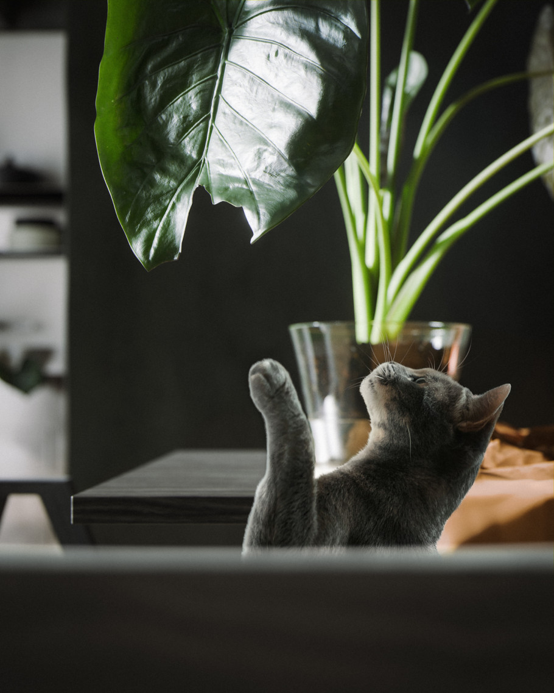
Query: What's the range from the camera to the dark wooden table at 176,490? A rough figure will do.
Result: It's 0.90m away.
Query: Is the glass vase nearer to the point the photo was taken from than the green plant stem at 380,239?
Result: Yep
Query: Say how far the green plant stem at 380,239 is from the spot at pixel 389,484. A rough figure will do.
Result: It comes to 0.44m.
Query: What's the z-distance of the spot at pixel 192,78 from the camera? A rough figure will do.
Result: 0.76m.
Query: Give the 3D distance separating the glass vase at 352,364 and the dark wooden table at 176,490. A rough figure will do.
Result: approx 0.28m
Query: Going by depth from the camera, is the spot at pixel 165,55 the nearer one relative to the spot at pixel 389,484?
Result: Nope
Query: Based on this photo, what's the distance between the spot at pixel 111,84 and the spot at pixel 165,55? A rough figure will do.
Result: That's roughly 0.07m.
